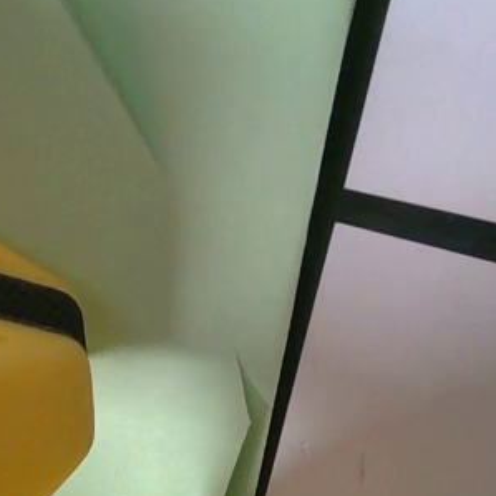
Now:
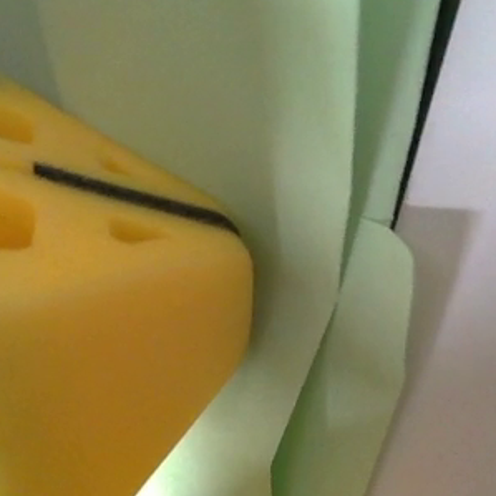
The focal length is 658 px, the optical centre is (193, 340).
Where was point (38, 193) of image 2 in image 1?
moved
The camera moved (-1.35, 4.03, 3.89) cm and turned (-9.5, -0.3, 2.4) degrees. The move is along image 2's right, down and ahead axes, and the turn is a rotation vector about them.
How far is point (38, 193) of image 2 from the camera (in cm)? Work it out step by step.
In image 1: it moved, so can't triangulate
Estimated depth ≈ 5.6 cm
